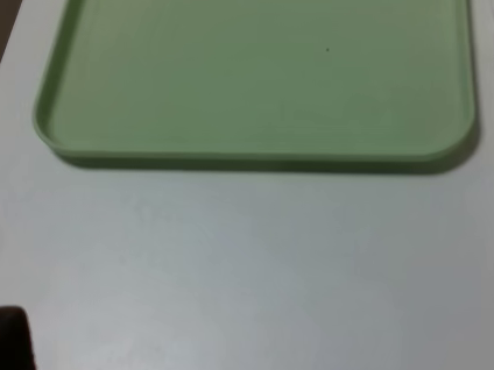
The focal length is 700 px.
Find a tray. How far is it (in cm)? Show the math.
Location: (258, 23)
Opposite edges: (60, 33), (470, 33)
Size in the image = 470 - 60 = 410 px
True size ~ 25.4 cm
Depth = focal length * true size / size in the image = 700 * 25.4 / 410 = 43.4 cm
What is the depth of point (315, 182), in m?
0.386
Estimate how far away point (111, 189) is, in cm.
39.8
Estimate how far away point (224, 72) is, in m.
0.429
